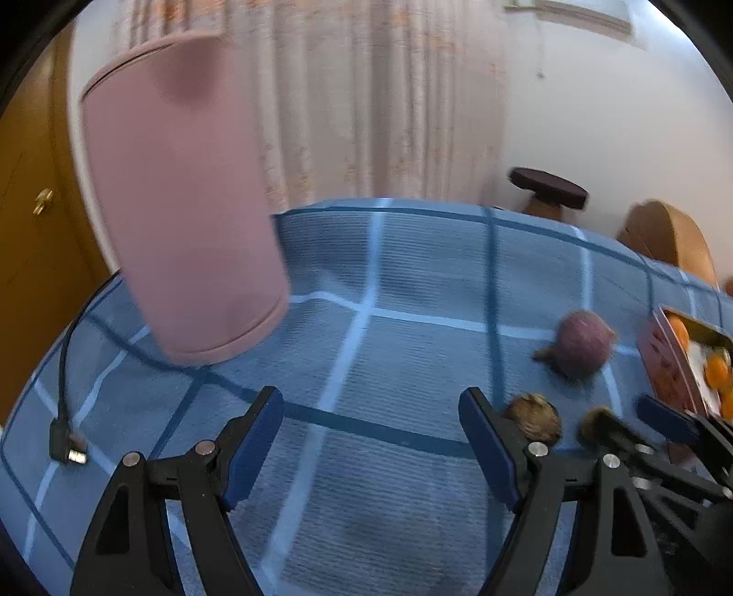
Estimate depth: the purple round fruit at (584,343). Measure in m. 0.145 m
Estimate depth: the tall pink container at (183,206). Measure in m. 0.128 m
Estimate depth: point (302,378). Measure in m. 0.178 m
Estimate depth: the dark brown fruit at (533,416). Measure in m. 0.130 m
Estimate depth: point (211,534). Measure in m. 0.040 m
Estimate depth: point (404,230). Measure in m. 0.242 m
